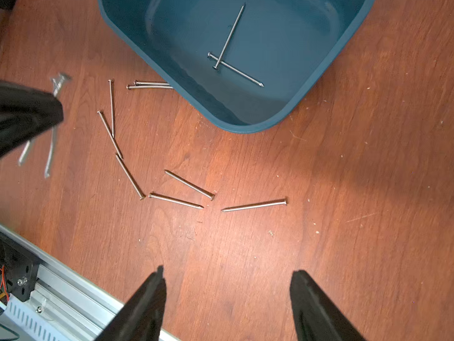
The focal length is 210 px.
Give the along-axis distance from the fingertip plane to the blue box seen at (125, 17). Report lengths in mm. Tell me briefly.
215 millimetres forward.
From the wrist cam's point of view, where is the blue box seen at (125, 17) relative to the gripper's aim, horizontally and vertically in mm? Tell me briefly.
About 119 millimetres left and 121 millimetres up.
